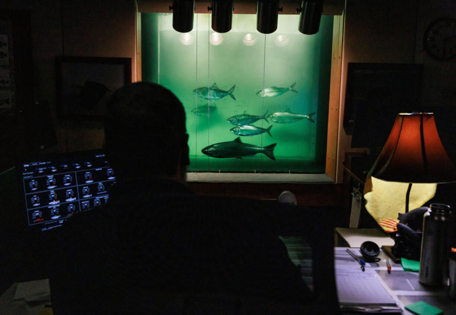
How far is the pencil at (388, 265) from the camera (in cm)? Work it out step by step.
Edge pixels: (387, 256), (390, 273)
True size across the line of sight ≈ 7.1 cm
Size in pixels = √((390 − 387)² + (273 − 256)²) = 17 px
Focal length ≈ 340 px
Distance = focal length × true size ÷ size in pixels = 340 × 7.1 ÷ 17 = 142.0 cm
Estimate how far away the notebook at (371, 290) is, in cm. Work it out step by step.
Edge pixels: (339, 304), (400, 307)
True size across the line of sight ≈ 21.2 cm
Size in pixels = √((400 − 339)² + (307 − 304)²) = 61 px
Distance = focal length × true size ÷ size in pixels = 340 × 21.2 ÷ 61 = 118.2 cm
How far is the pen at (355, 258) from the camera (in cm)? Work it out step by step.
Edge pixels: (346, 248), (364, 270)
True size across the line of sight ≈ 12.0 cm
Size in pixels = √((364 − 346)² + (270 − 248)²) = 28 px
Distance = focal length × true size ÷ size in pixels = 340 × 12.0 ÷ 28 = 145.7 cm
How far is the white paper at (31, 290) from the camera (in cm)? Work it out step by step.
Edge pixels: (15, 292), (49, 287)
True size across the line of sight ≈ 11.8 cm
Size in pixels = √((49 − 15)² + (292 − 287)²) = 34 px
Distance = focal length × true size ÷ size in pixels = 340 × 11.8 ÷ 34 = 118.0 cm
